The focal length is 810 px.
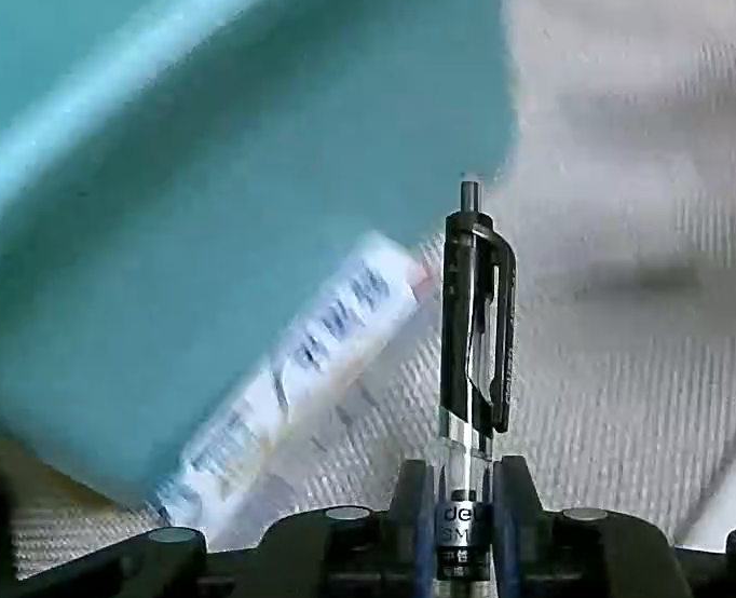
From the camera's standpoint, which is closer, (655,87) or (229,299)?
(229,299)

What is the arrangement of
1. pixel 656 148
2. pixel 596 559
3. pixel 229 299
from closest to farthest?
1. pixel 596 559
2. pixel 229 299
3. pixel 656 148

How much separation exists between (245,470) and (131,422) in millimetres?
39

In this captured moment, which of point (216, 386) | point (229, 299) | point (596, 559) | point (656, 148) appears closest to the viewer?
point (596, 559)

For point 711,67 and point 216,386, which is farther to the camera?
point 711,67

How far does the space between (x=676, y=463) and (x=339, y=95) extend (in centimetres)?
15.0

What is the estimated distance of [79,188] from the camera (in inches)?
7.14

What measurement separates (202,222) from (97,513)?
0.138m

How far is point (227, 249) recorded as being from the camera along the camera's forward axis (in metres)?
0.234

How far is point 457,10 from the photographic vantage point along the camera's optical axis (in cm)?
24.5

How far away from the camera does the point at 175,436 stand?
0.869ft

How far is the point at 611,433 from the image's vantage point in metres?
0.243

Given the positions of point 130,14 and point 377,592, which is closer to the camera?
point 377,592

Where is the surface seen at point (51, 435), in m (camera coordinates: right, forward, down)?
(-0.095, 0.225, 0.040)

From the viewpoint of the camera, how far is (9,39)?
0.963ft

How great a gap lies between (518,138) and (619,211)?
0.054 metres

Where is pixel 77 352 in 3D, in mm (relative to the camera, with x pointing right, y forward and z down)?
(-80, 212, 15)

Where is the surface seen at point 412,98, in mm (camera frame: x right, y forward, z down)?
(14, 255, -65)

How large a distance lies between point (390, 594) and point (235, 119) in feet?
0.477

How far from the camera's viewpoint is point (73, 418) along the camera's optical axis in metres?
0.226

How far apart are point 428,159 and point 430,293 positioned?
50 mm

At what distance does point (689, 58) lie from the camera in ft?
1.039

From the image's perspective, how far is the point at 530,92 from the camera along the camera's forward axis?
0.339m
